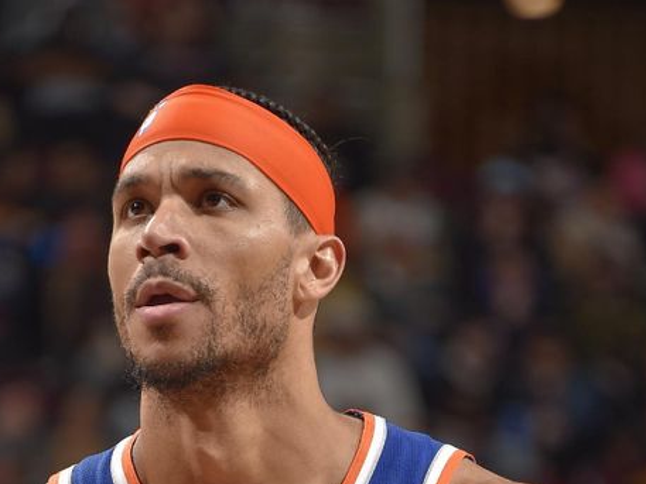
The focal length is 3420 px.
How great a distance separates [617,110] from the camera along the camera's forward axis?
24.1 meters

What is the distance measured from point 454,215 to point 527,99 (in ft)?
20.1

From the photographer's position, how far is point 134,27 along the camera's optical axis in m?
18.6

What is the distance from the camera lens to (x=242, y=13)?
66.8 feet

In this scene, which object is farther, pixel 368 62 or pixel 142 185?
pixel 368 62

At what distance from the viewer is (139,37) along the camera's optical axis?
18445 millimetres

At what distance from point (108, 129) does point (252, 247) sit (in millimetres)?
11911

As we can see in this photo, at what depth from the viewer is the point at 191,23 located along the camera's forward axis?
61.1ft

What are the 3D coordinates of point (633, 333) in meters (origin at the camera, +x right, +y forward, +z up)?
(1.58, 17.41, -0.47)

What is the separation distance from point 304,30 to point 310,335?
1479 centimetres

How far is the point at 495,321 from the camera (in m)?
17.1

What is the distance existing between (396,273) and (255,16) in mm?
3368

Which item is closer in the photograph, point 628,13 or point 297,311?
point 297,311

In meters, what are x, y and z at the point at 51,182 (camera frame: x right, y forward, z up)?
(-1.38, 17.36, 0.30)

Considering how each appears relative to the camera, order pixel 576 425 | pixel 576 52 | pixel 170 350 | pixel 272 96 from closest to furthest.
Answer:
pixel 170 350 < pixel 576 425 < pixel 272 96 < pixel 576 52

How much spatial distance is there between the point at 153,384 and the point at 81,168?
1173cm

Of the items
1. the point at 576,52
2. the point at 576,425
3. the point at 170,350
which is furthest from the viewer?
the point at 576,52

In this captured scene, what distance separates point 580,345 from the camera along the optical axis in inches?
680

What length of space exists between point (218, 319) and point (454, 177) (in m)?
13.5

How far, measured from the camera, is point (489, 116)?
24.1 m

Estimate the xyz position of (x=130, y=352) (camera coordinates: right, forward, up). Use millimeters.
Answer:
(-324, 5750, -186)

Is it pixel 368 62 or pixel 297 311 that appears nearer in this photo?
pixel 297 311

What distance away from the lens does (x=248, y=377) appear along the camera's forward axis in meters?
5.88
